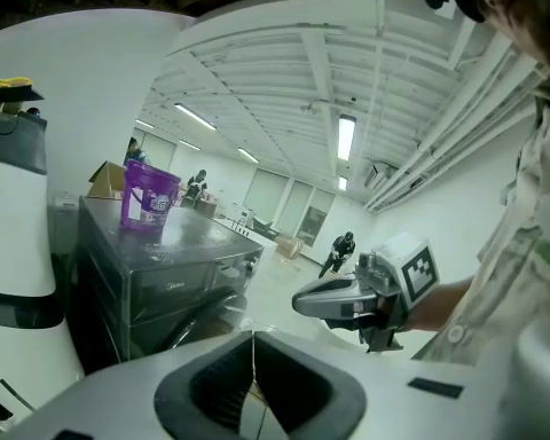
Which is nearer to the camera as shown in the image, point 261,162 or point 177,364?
point 177,364

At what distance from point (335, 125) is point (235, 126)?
8.998 feet

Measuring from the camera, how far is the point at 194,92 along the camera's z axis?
9.749ft

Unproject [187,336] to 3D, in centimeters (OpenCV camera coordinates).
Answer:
(-23.8, 32.0, 37.2)

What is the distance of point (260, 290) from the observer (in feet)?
9.137

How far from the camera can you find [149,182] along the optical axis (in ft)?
1.273

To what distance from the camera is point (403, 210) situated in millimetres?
3006

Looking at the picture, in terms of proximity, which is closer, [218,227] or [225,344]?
[225,344]

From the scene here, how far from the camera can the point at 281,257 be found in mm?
4941

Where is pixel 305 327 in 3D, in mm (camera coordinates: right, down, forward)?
(477, 1530, 2212)

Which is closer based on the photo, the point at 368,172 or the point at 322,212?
the point at 368,172

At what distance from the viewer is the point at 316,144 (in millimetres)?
3636

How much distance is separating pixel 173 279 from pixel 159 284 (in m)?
0.035

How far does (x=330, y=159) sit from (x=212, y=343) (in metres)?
4.103

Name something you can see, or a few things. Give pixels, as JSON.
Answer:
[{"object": "high white beamed ceiling", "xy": [264, 53]}]

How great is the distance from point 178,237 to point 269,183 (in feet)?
16.573

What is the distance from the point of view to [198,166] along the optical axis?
17.717 feet

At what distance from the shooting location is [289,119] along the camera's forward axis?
123.36 inches
